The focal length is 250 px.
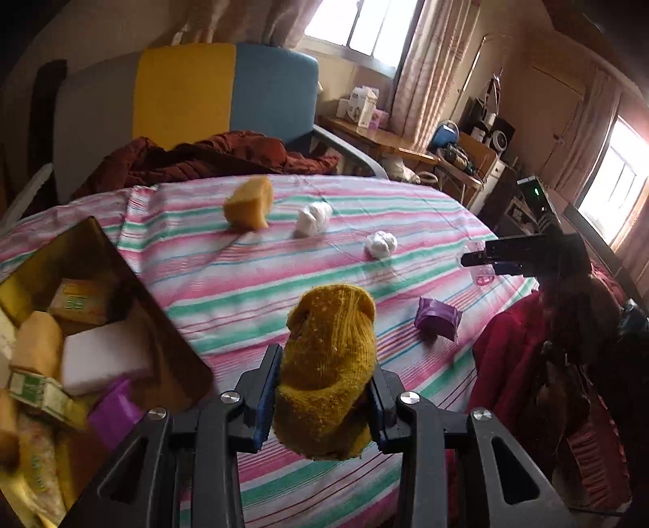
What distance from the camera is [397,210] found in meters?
0.503

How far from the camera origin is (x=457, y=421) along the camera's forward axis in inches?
2.62

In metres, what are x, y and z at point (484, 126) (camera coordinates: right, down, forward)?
(1.547, -1.465, 1.594)

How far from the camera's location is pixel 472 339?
289mm

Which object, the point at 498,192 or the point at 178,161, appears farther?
the point at 498,192

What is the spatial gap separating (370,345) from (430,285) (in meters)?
0.295

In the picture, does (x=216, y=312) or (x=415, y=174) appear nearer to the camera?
(x=216, y=312)

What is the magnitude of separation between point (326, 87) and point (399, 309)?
4.444 ft

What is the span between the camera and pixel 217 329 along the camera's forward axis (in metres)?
0.216

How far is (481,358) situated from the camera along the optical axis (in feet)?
0.836

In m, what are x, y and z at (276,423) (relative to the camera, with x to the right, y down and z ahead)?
(-0.018, 0.057, 0.090)

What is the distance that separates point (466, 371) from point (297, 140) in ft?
3.355

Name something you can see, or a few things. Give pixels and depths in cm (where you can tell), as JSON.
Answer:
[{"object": "mustard sock", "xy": [329, 366], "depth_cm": 8.9}, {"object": "open box", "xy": [102, 260]}]

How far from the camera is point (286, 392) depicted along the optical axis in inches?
3.55

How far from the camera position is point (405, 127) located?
4.215ft

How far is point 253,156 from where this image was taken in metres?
0.525

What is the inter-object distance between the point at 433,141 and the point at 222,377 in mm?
2060

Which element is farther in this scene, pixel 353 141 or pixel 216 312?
pixel 353 141
